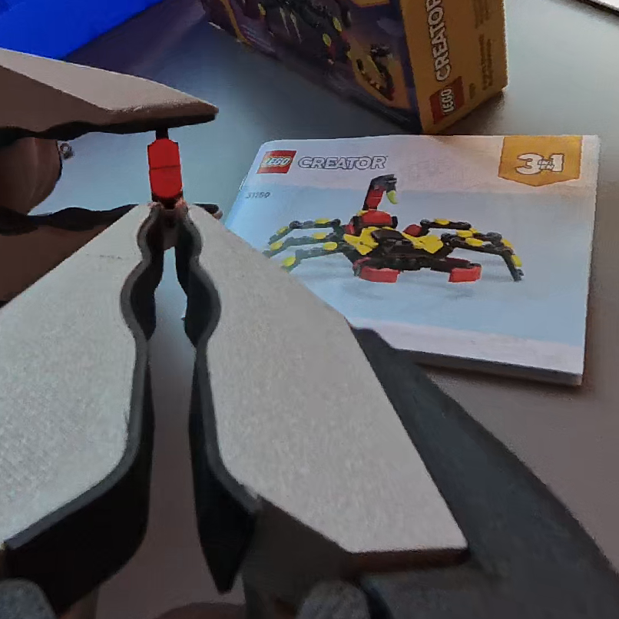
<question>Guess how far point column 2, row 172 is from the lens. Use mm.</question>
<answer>around 192 millimeters</answer>
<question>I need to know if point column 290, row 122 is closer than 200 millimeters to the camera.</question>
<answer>no</answer>
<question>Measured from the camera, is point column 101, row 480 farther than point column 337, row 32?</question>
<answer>no</answer>
